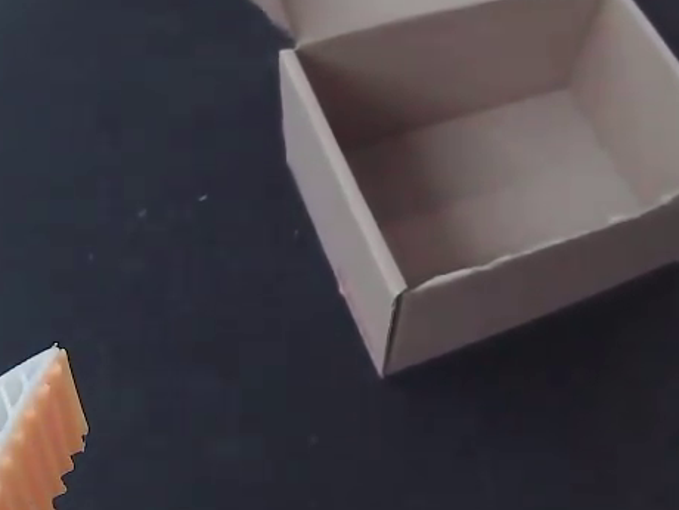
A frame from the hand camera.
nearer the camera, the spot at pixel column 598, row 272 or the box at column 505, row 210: the spot at pixel column 598, row 272
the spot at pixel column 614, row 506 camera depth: 34 centimeters
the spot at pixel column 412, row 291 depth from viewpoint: 29 centimeters
